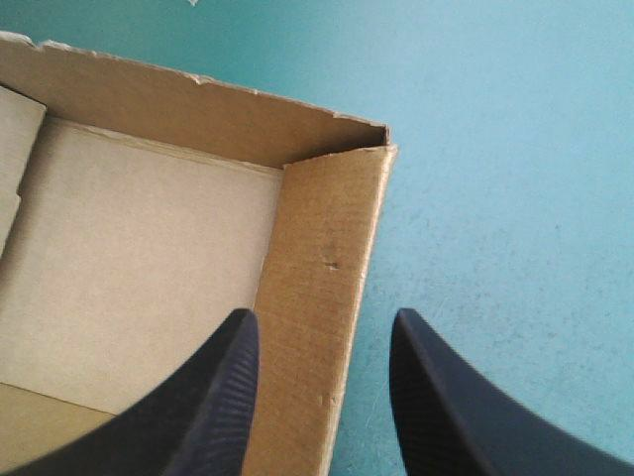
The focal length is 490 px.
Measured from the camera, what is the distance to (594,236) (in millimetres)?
324

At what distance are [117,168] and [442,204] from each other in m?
0.22

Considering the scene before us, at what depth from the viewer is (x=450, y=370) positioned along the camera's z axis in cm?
8.9

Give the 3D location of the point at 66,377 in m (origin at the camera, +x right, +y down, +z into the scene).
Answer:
(-0.151, 0.098, 0.300)

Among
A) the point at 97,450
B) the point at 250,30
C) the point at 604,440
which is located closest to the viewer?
the point at 97,450

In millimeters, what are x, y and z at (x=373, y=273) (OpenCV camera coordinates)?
(38, 38, 324)

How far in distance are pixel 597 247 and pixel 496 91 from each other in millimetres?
123

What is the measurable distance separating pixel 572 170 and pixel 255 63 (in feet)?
0.75

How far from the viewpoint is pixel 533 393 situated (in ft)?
1.01

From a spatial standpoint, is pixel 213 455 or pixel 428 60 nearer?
pixel 213 455

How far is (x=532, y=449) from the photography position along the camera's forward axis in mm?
65

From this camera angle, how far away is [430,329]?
0.341 feet

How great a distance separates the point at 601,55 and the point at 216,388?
1.204 feet

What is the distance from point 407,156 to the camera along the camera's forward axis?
336mm

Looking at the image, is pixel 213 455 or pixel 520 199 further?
pixel 520 199

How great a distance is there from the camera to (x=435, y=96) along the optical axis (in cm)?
34.3

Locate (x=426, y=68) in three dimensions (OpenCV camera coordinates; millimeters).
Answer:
(78, -103, 346)

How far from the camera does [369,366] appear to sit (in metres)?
0.31

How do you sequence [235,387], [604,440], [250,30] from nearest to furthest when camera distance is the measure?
[235,387] < [604,440] < [250,30]

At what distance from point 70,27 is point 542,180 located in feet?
1.14

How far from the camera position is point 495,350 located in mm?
313

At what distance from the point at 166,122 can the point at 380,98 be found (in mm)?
149

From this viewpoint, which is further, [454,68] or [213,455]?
[454,68]
